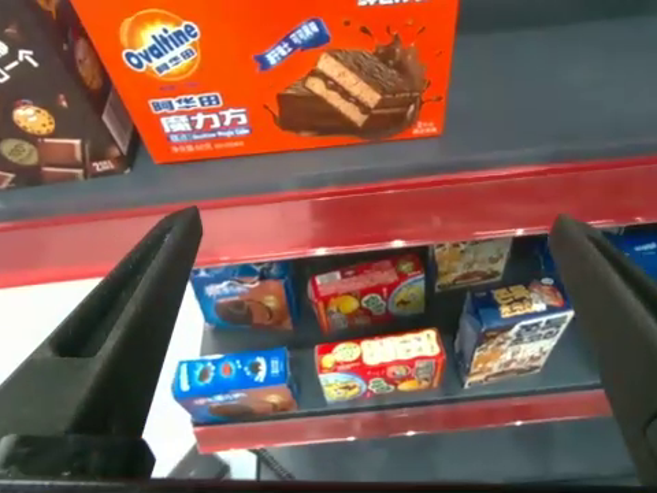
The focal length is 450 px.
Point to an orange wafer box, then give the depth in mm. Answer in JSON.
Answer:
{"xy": [285, 69], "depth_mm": 218}

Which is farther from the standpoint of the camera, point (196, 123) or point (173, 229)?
point (196, 123)

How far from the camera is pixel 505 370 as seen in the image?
51.1 cm

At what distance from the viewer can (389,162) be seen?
242mm

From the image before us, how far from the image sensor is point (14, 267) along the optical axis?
263mm

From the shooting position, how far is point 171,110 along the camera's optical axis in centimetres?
23.1

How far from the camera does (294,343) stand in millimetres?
588

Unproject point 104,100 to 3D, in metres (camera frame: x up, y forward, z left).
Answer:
(0.076, 0.236, 0.116)

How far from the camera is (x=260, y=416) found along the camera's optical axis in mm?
543

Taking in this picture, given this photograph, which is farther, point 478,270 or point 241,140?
point 478,270

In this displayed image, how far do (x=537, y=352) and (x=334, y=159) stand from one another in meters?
0.371

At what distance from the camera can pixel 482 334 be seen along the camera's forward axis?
1.440 ft

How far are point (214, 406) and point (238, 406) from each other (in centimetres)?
2.8

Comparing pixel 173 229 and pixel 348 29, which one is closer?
pixel 173 229

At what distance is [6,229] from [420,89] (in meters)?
0.237

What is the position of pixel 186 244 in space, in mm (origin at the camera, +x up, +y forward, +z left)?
(0, 117, 36)

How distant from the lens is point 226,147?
25.1 centimetres

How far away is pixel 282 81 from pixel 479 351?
36.0 cm
